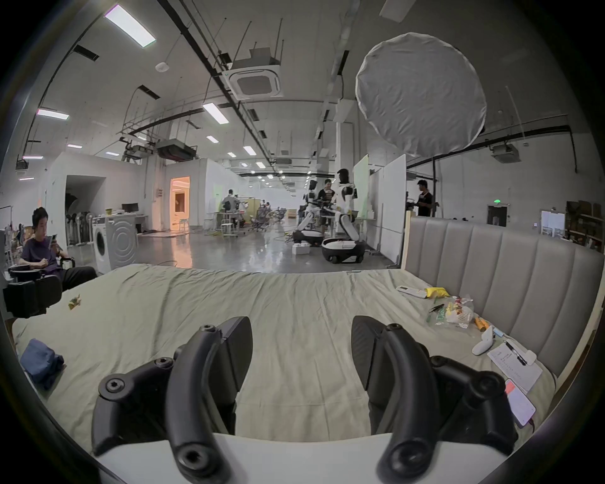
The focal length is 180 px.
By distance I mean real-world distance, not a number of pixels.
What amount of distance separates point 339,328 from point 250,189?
751.7 cm

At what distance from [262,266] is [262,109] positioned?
20.366 feet

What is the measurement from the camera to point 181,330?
42.2 cm

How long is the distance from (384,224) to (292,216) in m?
4.421

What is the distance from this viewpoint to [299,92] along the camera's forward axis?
4.535m

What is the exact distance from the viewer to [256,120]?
6.070 m

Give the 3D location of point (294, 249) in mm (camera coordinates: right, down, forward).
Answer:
(-166, 137, 3466)

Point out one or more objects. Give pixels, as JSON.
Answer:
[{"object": "padded headboard", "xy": [508, 278]}, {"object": "phone", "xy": [521, 405]}]

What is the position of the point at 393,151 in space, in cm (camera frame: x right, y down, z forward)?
(354.5, -355.5, 587.7)

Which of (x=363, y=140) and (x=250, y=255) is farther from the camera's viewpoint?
(x=363, y=140)

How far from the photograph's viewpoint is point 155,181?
537.6cm

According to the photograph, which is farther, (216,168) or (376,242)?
(216,168)

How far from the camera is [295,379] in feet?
1.044

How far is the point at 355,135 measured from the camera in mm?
5551

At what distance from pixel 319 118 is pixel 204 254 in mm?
6033

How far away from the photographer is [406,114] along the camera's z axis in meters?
0.799

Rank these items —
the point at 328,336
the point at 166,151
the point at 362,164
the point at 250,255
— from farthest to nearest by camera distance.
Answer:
the point at 166,151
the point at 362,164
the point at 250,255
the point at 328,336

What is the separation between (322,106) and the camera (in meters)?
5.154
